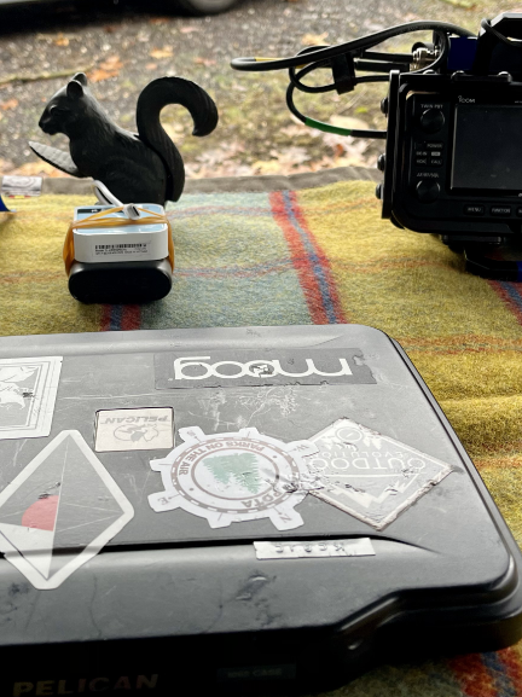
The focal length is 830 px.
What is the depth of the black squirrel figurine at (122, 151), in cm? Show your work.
Endpoints: (41, 113), (184, 186)
Actual size ≈ 17.1 cm
Size in pixels = √((184 − 41)² + (186 − 113)²) = 161 px
Depth = focal length × actual size / size in pixels = 830 × 17.1 / 161 = 88.2 cm
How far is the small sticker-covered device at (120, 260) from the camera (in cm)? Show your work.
Endpoints: (66, 265), (172, 264)
Actual size ≈ 9.8 cm
Size in pixels = √((172 − 66)² + (265 − 264)²) = 106 px
Depth = focal length × actual size / size in pixels = 830 × 9.8 / 106 = 76.7 cm
